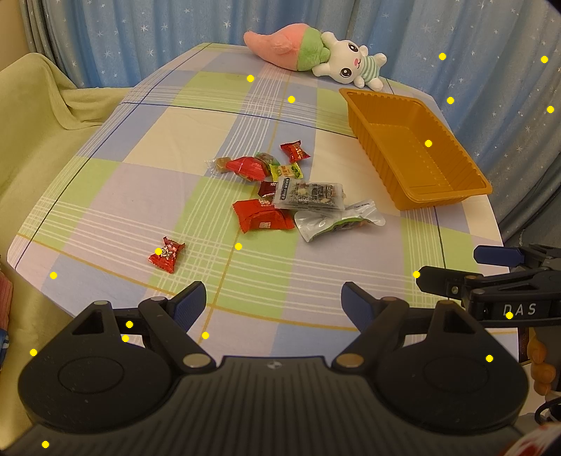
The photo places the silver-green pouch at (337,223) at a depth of 304 millimeters.
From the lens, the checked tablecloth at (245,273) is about 286 millimeters away.
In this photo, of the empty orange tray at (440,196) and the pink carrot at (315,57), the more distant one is the pink carrot.
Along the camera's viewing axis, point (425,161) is 442 millimeters out.
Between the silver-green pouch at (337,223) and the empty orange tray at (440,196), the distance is 157 millimeters.
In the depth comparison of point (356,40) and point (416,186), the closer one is point (416,186).
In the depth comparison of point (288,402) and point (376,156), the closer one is point (288,402).
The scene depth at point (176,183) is 349 millimeters.
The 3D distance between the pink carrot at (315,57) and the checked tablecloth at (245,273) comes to 539 millimeters.
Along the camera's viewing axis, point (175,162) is 373 millimeters out.
